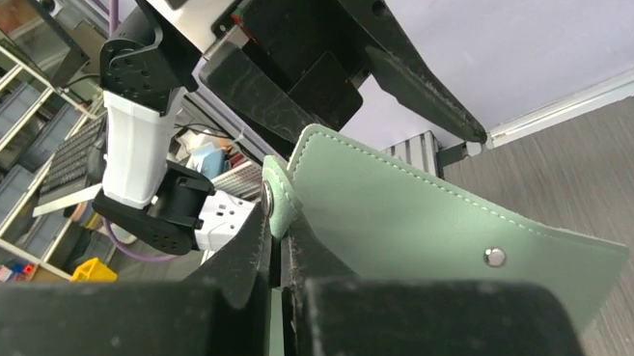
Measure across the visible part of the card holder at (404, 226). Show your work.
True size ≈ 13.0 cm
Edge pixels: (264, 170), (600, 304)
Apparent size = √((600 − 264)² + (304 − 170)²) = 362 px
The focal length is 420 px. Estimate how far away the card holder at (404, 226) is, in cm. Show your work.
Depth = focal length × true size ÷ apparent size = 420 × 13.0 ÷ 362 = 15.1 cm
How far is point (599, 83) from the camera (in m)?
0.62
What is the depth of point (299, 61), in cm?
21.8
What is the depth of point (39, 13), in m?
0.53
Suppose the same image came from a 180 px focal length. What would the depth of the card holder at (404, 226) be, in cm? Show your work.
Depth = focal length × true size ÷ apparent size = 180 × 13.0 ÷ 362 = 6.5 cm
